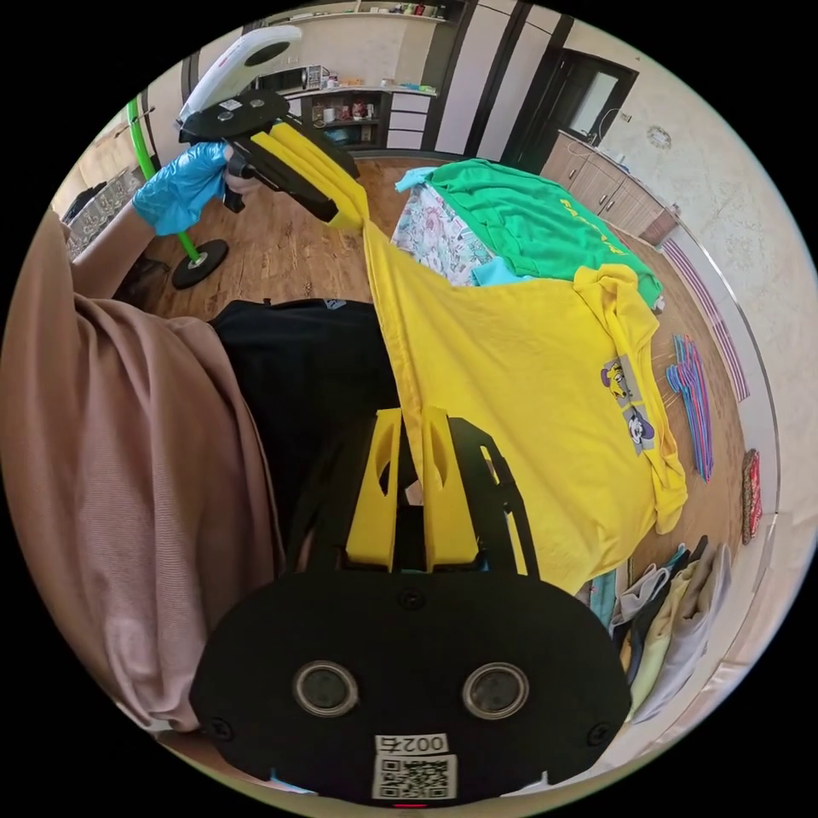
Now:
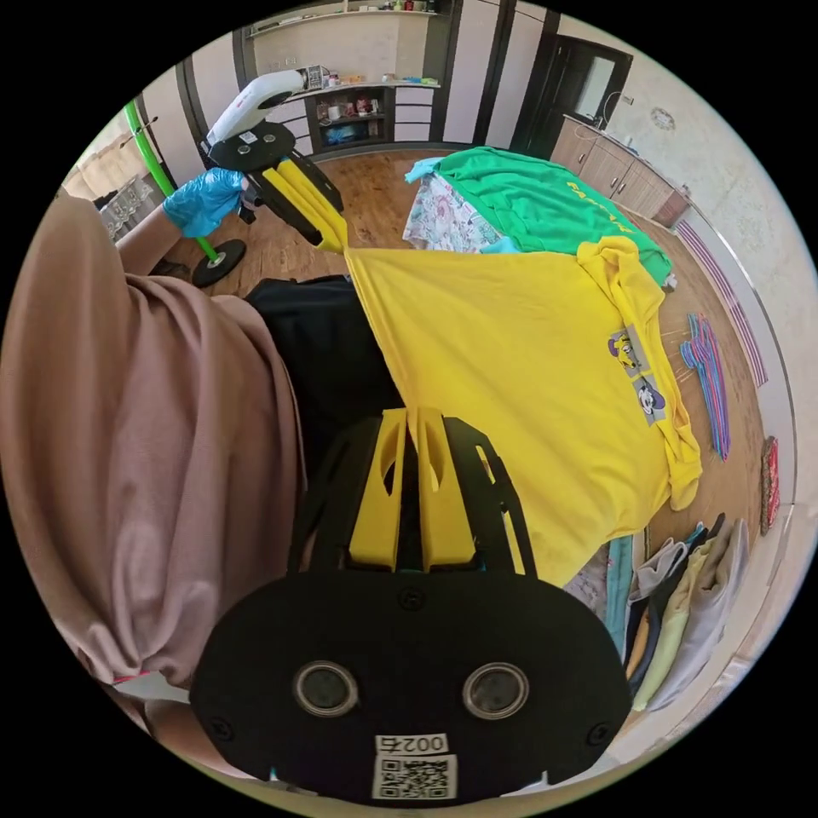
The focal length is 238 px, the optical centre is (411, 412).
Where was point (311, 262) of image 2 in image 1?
[293, 268]
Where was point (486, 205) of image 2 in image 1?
[478, 221]
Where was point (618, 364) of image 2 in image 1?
[609, 394]
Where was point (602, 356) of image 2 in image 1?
[595, 387]
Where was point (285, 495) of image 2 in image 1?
[261, 568]
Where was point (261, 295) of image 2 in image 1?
[227, 321]
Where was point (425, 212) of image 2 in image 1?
[413, 223]
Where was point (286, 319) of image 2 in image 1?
[255, 355]
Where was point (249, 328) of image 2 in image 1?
[210, 365]
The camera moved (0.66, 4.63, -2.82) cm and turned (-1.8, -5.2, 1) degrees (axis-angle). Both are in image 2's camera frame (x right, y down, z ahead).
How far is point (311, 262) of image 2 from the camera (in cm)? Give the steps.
Match in image 1: (293, 268)
Lens distortion: too large to triangulate
Depth by eye ~ 132.7 cm
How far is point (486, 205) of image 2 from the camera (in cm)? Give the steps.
Match in image 1: (478, 221)
Lens distortion: too large to triangulate
Depth by eye ~ 52.0 cm
